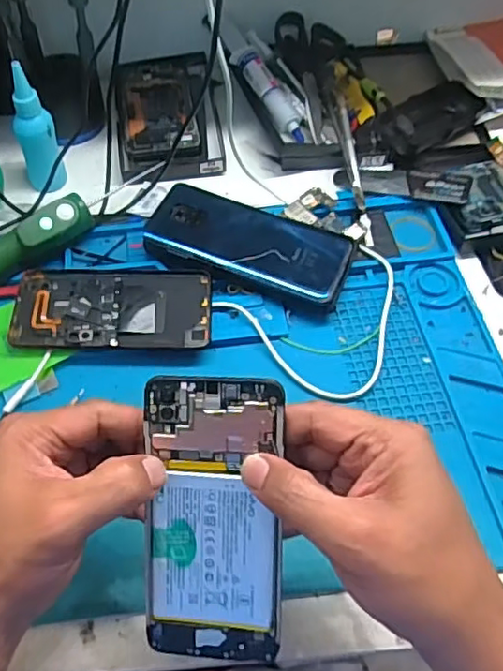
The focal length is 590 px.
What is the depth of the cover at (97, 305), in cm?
47.9
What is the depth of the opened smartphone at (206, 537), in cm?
31.4
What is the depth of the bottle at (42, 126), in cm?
52.8
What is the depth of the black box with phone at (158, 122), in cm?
61.0
